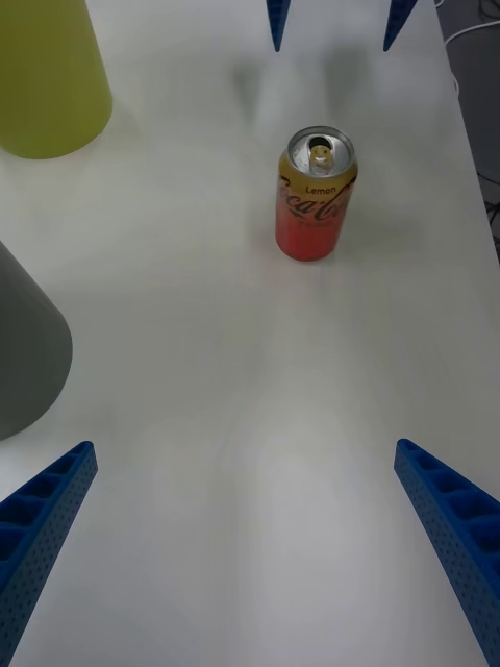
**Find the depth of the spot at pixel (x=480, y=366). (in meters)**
It's about 0.372 meters away.

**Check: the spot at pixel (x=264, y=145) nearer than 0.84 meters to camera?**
yes

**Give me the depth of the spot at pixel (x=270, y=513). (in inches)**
I'd estimate 13.4 inches.

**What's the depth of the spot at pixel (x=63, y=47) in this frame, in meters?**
The depth is 0.381 meters.

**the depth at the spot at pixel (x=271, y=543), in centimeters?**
33.3 centimeters from the camera.

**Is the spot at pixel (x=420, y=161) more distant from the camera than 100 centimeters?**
no

